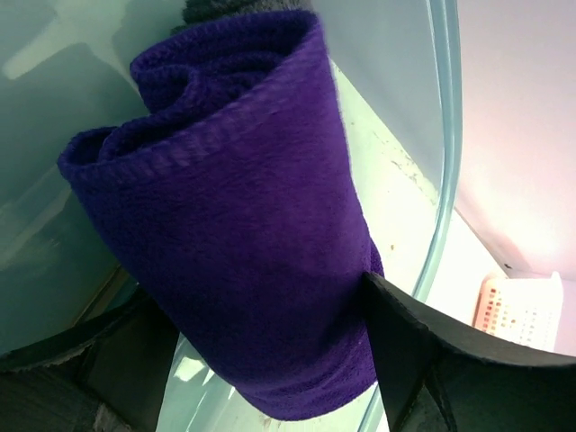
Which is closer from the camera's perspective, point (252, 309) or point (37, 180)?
point (252, 309)

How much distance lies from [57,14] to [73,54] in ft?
0.039

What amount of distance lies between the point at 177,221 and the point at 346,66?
0.207 m

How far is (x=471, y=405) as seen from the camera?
62 mm

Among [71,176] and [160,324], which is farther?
[160,324]

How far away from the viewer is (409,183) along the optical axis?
1.134ft

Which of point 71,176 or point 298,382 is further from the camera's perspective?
point 298,382

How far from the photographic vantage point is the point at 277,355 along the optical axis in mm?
112

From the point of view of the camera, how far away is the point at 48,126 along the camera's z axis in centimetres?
11.6

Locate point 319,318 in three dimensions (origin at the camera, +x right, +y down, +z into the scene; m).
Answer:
(0.008, 0.032, 0.112)

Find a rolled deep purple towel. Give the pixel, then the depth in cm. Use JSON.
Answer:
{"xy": [235, 207], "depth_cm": 7.5}

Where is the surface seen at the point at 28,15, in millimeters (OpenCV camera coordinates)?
(-83, -63, 109)

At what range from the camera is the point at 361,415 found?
0.340m

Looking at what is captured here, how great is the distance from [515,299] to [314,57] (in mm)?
653

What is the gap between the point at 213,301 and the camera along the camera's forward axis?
0.090m

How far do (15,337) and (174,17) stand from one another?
132 mm

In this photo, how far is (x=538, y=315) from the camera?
548mm

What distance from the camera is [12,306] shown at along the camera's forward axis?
0.117m
